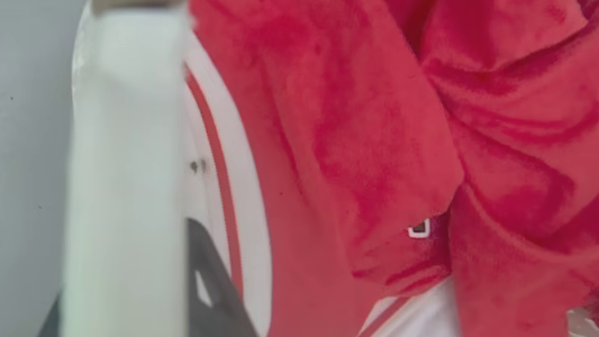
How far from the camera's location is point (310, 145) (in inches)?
8.15

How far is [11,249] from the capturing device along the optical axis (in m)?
0.420

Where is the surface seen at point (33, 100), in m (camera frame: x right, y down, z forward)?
(-0.216, -0.058, 0.421)

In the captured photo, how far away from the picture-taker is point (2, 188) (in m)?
0.415

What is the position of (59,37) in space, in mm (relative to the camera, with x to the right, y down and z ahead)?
(-194, -109, 426)

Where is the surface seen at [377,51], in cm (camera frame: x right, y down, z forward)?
(2.6, -4.1, 20.6)

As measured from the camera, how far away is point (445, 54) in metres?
0.216

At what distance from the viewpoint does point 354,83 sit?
20.9cm

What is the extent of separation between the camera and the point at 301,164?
20.4cm

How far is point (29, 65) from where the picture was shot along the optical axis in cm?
41.9

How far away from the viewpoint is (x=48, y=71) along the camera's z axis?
42.4 centimetres

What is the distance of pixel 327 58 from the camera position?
212 mm
